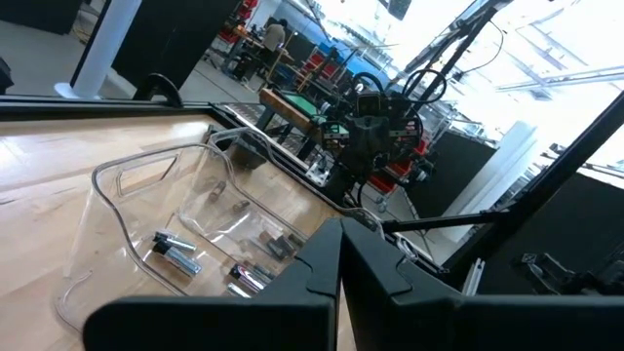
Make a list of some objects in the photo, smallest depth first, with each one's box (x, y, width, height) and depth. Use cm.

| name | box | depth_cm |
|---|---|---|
| silver battery | [153, 241, 49, 36] | 32.4 |
| silver battery | [153, 229, 44, 24] | 33.9 |
| clear plastic bin | [55, 144, 250, 187] | 45.4 |
| green-topped workbench | [255, 89, 71, 71] | 191.4 |
| white cylindrical post | [55, 0, 86, 98] | 215.0 |

